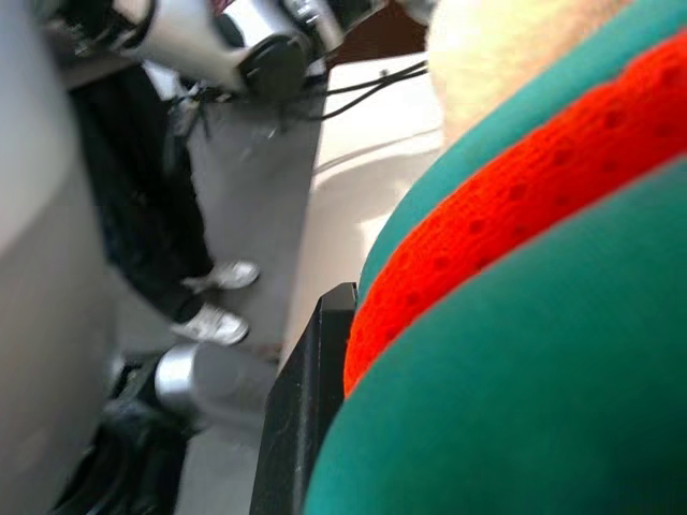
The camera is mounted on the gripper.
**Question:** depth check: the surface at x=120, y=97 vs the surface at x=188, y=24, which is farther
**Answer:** The surface at x=120, y=97

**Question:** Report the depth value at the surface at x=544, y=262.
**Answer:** About 2.0 inches

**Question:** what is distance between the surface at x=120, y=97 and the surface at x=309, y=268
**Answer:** About 29.0 inches

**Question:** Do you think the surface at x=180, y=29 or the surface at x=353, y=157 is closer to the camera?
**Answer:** The surface at x=180, y=29

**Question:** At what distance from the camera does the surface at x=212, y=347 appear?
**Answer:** About 17.2 inches

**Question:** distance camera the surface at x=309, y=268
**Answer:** About 13.5 inches

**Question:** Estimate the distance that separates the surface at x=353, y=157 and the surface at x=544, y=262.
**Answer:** About 15.3 inches

